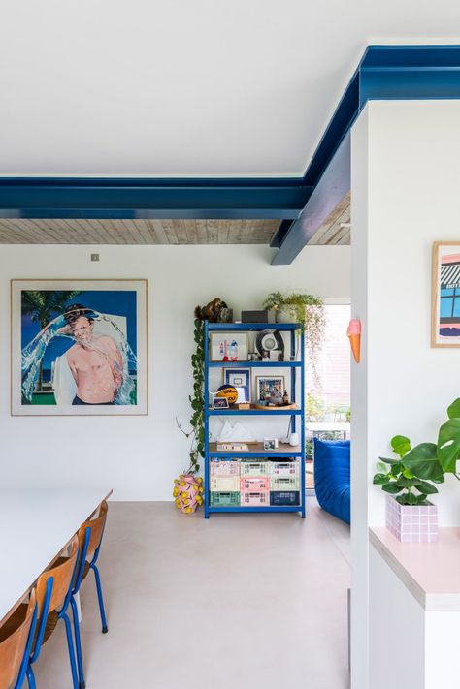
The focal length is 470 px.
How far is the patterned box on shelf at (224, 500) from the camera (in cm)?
431.2
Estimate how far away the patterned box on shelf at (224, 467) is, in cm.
432.0
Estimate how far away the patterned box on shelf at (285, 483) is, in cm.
432.8
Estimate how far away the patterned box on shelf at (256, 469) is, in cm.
432.4
